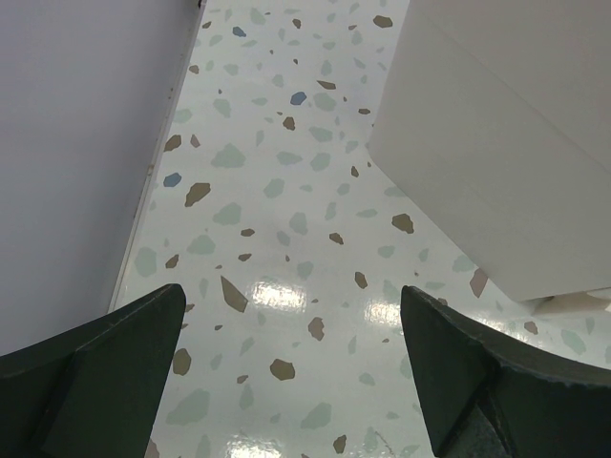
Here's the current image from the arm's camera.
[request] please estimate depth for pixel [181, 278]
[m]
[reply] 0.292 metres
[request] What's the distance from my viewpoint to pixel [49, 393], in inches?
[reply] 2.8 inches
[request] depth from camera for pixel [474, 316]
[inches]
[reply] 11.1 inches
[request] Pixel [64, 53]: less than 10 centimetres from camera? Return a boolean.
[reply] False
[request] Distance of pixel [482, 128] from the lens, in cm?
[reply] 19.0 centimetres
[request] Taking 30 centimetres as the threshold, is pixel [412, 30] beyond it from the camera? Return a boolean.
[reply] False
